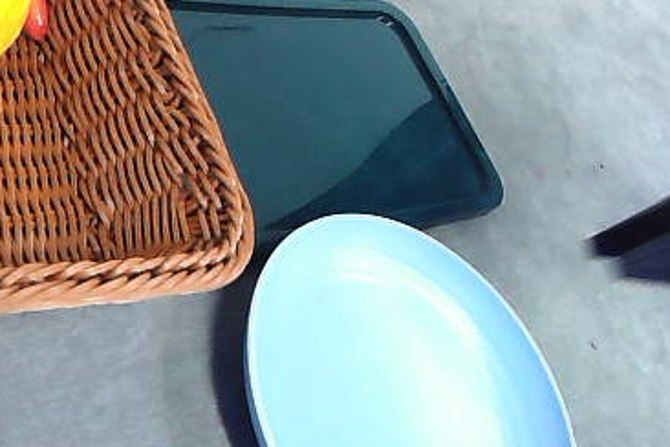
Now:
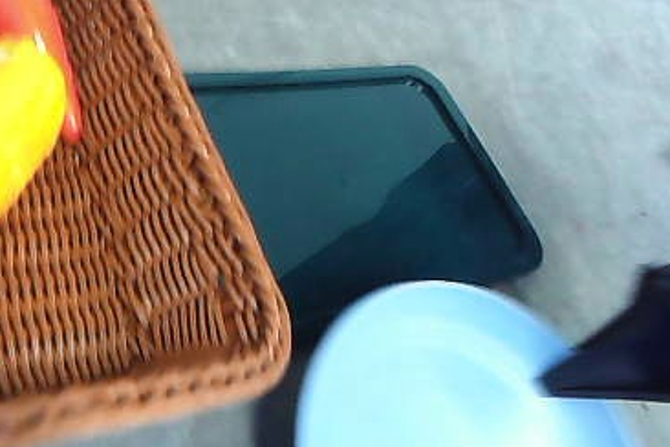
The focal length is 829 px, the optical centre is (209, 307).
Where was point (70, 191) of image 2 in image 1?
[34, 88]
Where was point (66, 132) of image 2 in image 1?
[32, 27]
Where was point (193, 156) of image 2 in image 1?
[161, 54]
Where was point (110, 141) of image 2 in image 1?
[77, 40]
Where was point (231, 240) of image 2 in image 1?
[197, 139]
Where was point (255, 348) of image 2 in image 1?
[217, 244]
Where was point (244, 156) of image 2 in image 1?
[212, 73]
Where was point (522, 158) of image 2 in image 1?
[487, 102]
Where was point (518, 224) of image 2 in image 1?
[481, 163]
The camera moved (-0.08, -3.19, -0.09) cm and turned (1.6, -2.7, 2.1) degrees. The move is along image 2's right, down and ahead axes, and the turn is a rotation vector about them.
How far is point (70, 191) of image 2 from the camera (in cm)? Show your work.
In image 1: (34, 88)
Lens distortion: small
Corrected for the turn = (34, 88) rotated by (-1.6, 2.7, -2.1) degrees = (68, 120)
Parallax in y = 120 - 191 = -71 px
Pixels from centre = 120 - 307 = -187 px
Depth = (focal length * move down - pixels from centre * move ahead) / parallax = (829 * (-3.19) - (-187) * (-0.09)) / (-71) = (-2644.51 - 16.83) / (-71) = -2661.34 / (-71) = 37.5 cm
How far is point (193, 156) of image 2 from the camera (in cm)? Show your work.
In image 1: (161, 54)
Lens distortion: small
Corrected for the turn = (161, 54) rotated by (-1.6, 2.7, -2.1) degrees = (192, 81)
Parallax in y = 81 - 156 = -75 px
Pixels from centre = 81 - 307 = -226 px
Depth = (focal length * move down - pixels from centre * move ahead) / parallax = (829 * (-3.19) - (-226) * (-0.09)) / (-75) = (-2644.51 - 20.34) / (-75) = -2664.85 / (-75) = 35.5 cm
